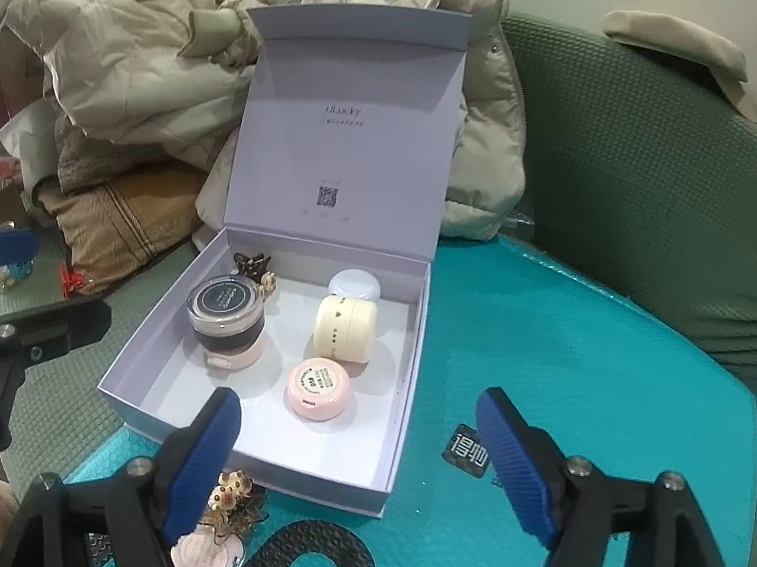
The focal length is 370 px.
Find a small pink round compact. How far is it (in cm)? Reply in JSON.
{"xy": [319, 384], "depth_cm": 27.3}
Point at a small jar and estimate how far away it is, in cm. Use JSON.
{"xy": [224, 306], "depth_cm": 28.4}
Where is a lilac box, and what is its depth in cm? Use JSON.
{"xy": [353, 108], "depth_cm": 32.5}
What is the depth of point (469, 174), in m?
0.415
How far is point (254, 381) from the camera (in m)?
0.296
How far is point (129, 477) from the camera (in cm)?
6.4
